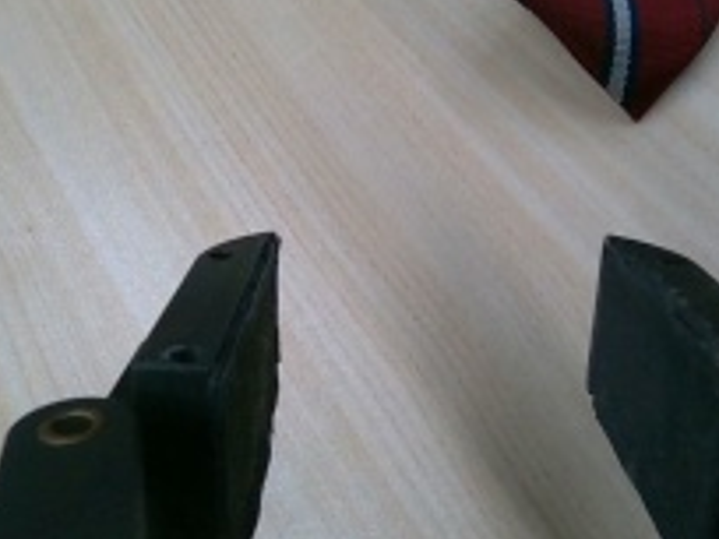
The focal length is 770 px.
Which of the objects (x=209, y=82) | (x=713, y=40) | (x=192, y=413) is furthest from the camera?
(x=209, y=82)

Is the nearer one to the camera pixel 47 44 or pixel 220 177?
pixel 220 177

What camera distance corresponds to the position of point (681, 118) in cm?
15.2

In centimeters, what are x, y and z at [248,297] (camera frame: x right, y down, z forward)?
(-1.2, 0.3, 8.7)

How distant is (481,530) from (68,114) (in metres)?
0.135

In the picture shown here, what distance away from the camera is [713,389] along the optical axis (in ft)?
0.233

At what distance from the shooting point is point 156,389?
2.79 inches

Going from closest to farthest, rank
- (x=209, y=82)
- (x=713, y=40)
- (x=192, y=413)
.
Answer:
(x=192, y=413) → (x=713, y=40) → (x=209, y=82)

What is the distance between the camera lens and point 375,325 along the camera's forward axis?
15.7cm

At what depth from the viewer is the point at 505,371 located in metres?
0.149

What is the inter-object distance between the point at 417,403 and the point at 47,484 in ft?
0.321

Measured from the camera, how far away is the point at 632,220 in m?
0.150

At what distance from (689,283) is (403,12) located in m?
0.110

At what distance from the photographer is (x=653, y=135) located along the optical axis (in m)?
0.153

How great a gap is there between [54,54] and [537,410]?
0.478 ft

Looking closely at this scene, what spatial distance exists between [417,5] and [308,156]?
0.141 ft

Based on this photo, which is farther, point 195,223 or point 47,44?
point 47,44

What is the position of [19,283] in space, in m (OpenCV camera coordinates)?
(-0.080, 0.003, 0.179)

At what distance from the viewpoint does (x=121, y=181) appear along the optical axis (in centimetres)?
17.9

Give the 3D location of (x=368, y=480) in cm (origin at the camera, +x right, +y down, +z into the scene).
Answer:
(0.2, 4.1, 15.0)

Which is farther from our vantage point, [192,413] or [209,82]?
[209,82]

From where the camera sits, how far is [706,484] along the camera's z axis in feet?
0.240
